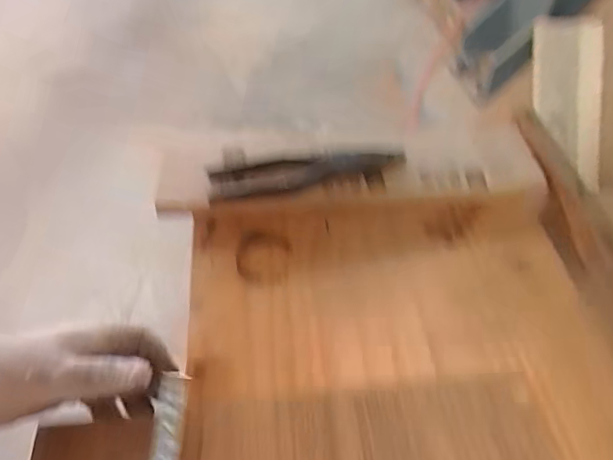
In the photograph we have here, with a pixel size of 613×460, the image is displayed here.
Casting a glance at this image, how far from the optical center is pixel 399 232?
0.490 metres

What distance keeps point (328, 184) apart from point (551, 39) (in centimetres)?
96.1

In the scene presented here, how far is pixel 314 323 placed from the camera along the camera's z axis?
1.367 feet

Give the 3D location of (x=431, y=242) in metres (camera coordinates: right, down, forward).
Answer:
(0.113, 0.011, 0.482)

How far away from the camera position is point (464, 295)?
0.437 metres

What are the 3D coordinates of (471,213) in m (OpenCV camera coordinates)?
(0.150, -0.015, 0.491)

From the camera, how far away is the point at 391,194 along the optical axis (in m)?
0.508

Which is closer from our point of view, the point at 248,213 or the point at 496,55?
the point at 248,213

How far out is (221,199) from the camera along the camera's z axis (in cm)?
49.4

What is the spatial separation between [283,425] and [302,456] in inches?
0.95

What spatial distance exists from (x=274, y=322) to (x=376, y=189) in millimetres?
170

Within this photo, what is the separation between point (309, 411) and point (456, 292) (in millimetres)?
161

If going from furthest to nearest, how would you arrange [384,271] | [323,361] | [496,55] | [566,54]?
[496,55], [566,54], [384,271], [323,361]

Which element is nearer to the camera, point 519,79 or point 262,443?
point 262,443

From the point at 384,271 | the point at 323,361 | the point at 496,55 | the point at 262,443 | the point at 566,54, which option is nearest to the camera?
the point at 262,443

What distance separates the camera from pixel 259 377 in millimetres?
380

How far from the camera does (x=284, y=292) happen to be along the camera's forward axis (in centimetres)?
43.6

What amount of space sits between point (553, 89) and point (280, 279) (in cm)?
104.5

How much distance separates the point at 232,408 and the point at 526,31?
1.183 m

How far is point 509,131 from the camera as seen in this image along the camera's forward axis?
0.548 m

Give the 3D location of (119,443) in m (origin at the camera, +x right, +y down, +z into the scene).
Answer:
(-0.128, 0.146, 0.354)

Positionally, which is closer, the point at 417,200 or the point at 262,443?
the point at 262,443

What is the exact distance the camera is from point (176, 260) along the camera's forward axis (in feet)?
6.159
